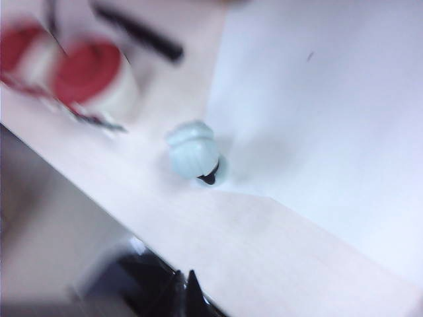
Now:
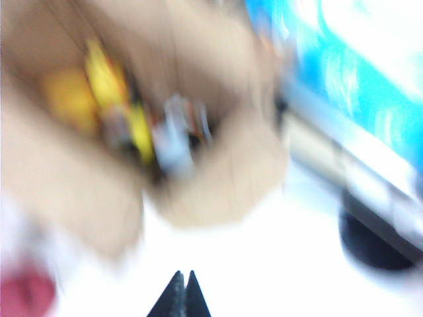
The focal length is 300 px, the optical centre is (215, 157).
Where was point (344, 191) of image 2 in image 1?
out of view
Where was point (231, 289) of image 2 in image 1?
[310, 75]
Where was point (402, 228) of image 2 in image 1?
out of view
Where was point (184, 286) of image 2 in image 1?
on the gripper
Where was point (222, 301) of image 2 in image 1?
[300, 88]
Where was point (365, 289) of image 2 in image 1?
out of view
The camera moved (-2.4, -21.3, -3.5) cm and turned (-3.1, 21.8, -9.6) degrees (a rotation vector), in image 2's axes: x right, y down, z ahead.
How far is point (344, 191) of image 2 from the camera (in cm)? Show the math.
In image 1: out of view, so can't triangulate
Estimated depth: about 35.5 cm
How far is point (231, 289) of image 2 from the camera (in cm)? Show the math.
In image 1: (310, 75)
Lens distortion: small
Corrected for the turn = (310, 75) rotated by (3.1, -21.8, 9.6) degrees = (207, 69)
Parallax in y = 69 - 289 = -220 px
Pixels from centre = 69 - 157 = -88 px
Depth = (focal length * move down - pixels from centre * move ahead) / parallax = (300 * (-21.3) - (-88) * (-3.5)) / (-220) = (-6390 - 308) / (-220) = -6698 / (-220) = 30.4 cm
